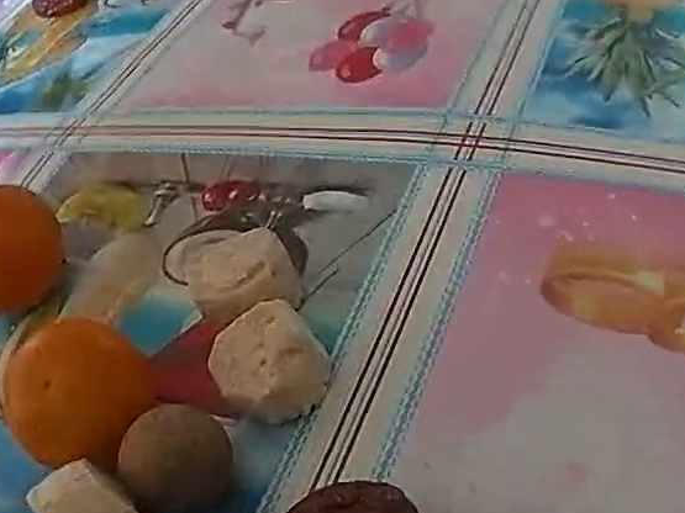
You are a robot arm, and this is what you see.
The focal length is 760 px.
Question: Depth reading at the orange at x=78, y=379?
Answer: approximately 0.146m

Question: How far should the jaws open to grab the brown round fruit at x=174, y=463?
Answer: approximately 0.022m

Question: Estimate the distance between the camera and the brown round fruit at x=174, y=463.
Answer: approximately 0.136m

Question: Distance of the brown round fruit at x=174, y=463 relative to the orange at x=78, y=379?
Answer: approximately 0.028m

